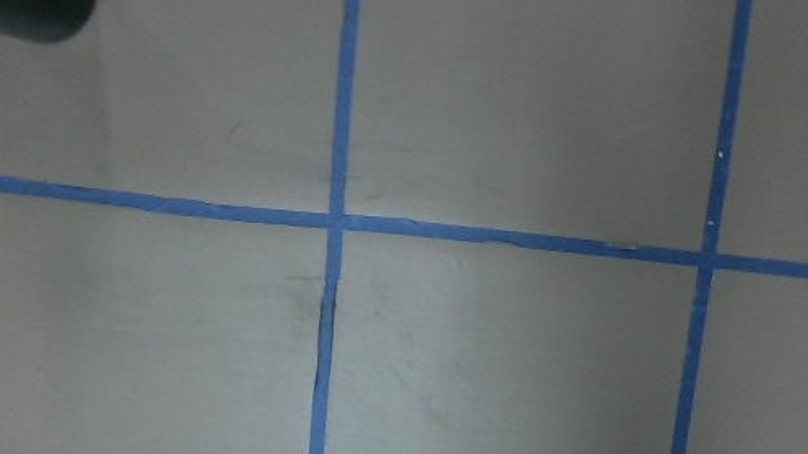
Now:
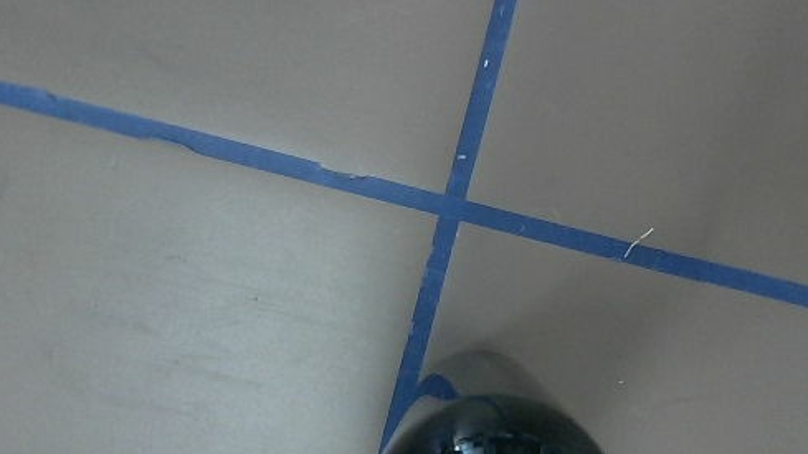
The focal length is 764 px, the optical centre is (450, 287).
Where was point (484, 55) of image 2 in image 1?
[719, 149]
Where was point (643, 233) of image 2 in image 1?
out of view
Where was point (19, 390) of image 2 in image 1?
[407, 432]
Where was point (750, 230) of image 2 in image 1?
out of view
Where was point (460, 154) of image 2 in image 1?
[708, 221]
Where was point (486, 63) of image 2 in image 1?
[721, 154]
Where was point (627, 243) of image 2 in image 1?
out of view
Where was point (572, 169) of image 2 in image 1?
[791, 220]
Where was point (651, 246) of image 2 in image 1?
out of view
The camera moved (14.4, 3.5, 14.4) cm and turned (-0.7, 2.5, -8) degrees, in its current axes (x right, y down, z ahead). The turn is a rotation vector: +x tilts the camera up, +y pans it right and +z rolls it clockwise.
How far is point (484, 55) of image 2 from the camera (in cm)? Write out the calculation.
Match in image 1: (719, 149)
Lens distortion: small
With the camera's turn undone = (719, 149) rotated by (0.7, -2.5, 8) degrees = (700, 177)
Disparity in x = 700 - 484 = 216 px
Pixels from centre = 700 - 450 = 250 px
Depth = (focal length · move right - pixels from centre · move ahead) / disparity = (764 · 14.4 - 250 · 14.4) / 216 = (11001.6 - 3600) / 216 = 7401.6 / 216 = 34.3 cm
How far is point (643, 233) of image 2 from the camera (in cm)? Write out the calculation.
Match in image 1: out of view, so can't triangulate
Estimated depth ≈ 35.5 cm
